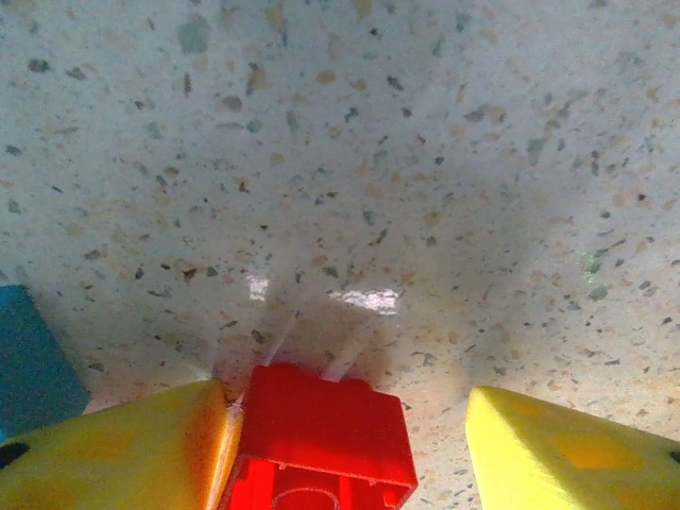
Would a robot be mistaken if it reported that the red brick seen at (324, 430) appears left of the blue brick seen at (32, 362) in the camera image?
Yes.
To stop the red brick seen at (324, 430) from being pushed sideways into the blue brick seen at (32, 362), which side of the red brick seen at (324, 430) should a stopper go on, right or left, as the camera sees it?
Left.
